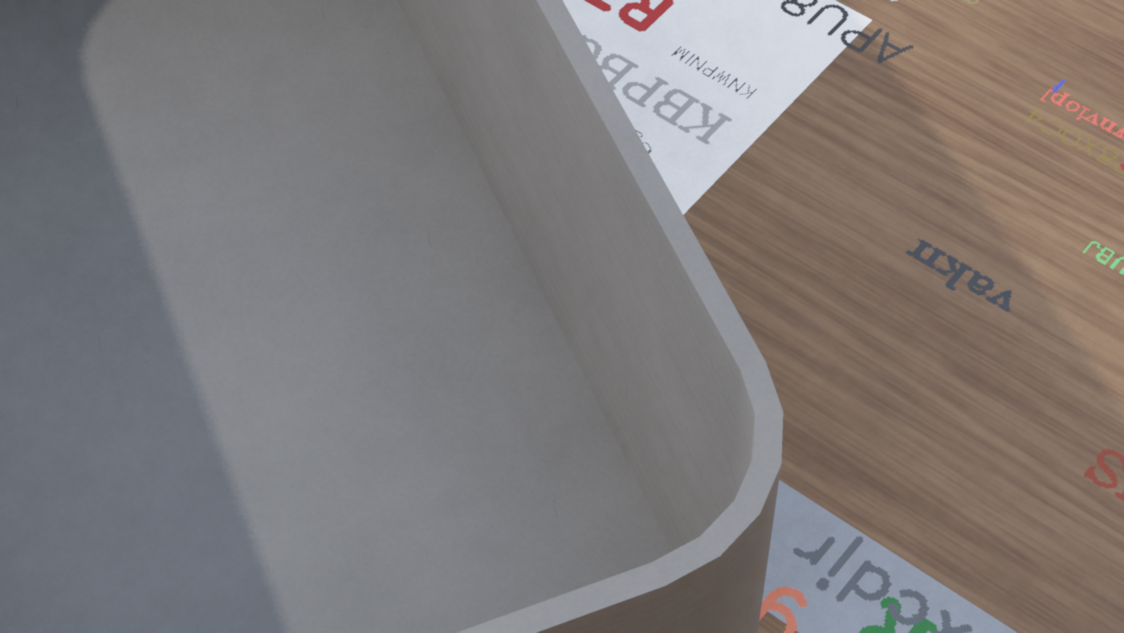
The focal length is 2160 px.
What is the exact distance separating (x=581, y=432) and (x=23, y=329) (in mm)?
119

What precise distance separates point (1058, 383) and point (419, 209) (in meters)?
0.140

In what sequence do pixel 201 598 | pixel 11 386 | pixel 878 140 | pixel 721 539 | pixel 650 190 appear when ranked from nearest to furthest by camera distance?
pixel 721 539 < pixel 650 190 < pixel 201 598 < pixel 11 386 < pixel 878 140

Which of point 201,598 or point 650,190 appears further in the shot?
point 201,598

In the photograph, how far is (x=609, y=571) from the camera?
41.4 cm

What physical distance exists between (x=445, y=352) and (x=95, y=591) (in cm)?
8.6

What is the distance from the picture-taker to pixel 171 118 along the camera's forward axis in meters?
0.483

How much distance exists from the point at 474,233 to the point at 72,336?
0.285ft

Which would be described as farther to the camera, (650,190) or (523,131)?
(523,131)

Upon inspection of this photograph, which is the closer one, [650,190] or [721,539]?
[721,539]

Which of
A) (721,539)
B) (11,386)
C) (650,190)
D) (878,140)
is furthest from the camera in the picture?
(878,140)

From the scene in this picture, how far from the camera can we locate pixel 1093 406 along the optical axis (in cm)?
44.0

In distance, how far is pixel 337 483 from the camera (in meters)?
0.426

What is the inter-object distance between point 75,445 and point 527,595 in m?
0.097

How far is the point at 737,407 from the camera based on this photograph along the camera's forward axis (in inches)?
13.53

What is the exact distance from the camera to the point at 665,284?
0.361 metres

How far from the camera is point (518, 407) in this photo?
1.433ft

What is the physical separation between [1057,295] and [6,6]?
9.77 inches

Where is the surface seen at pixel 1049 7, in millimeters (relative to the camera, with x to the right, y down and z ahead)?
(114, -72, 506)

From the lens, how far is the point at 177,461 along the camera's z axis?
16.91 inches

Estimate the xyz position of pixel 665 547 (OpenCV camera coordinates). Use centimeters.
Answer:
(2.0, 4.5, 41.7)

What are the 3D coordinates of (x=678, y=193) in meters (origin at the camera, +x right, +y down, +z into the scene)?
(0.026, -0.027, 0.473)

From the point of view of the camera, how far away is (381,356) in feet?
1.458
